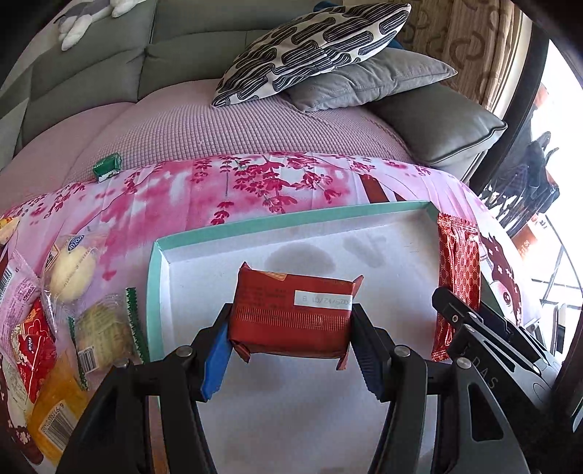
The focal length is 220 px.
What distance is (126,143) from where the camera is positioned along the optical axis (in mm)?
277

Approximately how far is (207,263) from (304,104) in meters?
0.355

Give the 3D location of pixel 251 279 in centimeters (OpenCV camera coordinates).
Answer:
(-2.0, 1.4, 11.2)

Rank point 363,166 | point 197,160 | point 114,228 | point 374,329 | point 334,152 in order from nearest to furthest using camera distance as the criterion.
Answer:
point 374,329 → point 114,228 → point 197,160 → point 363,166 → point 334,152

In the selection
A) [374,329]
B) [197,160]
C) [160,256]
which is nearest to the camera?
[374,329]

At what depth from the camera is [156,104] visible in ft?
1.267

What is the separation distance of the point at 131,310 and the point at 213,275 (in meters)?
0.073

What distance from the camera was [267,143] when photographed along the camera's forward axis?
1.010 feet

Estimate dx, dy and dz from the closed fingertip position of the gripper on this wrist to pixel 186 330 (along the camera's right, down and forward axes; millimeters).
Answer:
(-74, 22, 10)

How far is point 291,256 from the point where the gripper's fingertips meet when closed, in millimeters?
67

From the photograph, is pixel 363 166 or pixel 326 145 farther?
pixel 326 145

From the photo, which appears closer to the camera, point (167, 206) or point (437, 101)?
point (167, 206)

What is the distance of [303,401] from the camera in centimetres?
12.4

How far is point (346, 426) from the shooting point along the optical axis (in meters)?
0.114

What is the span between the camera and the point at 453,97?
325mm

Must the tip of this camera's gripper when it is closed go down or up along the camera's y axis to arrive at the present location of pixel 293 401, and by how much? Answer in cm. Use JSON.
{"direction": "down", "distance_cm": 6.4}

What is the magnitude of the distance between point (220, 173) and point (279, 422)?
249 mm

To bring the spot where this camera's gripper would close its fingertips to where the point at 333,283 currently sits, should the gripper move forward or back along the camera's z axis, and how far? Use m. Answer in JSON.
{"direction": "back", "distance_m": 0.018}

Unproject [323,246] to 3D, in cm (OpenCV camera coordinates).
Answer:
(3.0, -0.4, 20.2)

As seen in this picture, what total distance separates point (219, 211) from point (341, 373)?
179 mm

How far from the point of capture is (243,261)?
0.181 metres

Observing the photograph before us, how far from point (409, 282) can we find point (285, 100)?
15.74 inches

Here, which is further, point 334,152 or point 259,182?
point 334,152

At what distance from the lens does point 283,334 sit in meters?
0.098

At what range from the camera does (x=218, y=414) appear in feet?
0.364

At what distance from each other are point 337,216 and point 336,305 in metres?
0.111

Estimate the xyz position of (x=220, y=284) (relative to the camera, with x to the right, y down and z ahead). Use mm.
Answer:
(-54, 26, 166)
